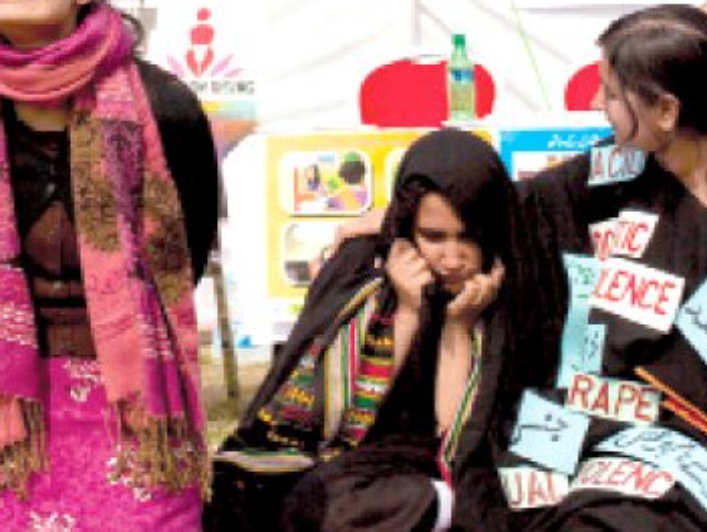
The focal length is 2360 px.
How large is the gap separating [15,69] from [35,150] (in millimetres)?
155

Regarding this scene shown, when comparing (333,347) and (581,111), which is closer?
(333,347)

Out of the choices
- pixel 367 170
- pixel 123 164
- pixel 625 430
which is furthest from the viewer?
pixel 367 170

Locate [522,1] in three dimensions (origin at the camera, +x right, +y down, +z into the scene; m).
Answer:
(0.64, -1.01, 8.94)

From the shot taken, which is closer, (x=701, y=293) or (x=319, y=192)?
(x=701, y=293)

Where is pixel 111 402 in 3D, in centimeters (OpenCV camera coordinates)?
(-37, 21, 369)

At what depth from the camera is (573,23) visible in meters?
8.95

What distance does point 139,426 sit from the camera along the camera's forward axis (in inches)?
145

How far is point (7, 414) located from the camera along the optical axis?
3663 millimetres

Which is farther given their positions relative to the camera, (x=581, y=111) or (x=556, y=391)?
(x=581, y=111)

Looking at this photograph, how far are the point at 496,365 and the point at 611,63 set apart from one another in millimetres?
610

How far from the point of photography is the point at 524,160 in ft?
20.4

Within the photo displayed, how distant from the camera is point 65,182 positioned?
379 centimetres

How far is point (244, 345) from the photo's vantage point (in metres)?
7.01

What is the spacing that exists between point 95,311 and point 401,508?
92 cm

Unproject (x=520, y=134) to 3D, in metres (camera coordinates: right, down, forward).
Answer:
(0.44, -0.35, 6.22)

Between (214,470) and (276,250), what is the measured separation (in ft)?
7.31

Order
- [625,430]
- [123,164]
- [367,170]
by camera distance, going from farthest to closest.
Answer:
[367,170], [625,430], [123,164]

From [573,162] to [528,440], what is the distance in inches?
22.0

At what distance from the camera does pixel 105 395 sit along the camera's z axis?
372 cm

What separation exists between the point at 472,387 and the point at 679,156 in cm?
59

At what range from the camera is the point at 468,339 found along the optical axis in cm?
453

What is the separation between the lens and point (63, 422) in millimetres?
3730
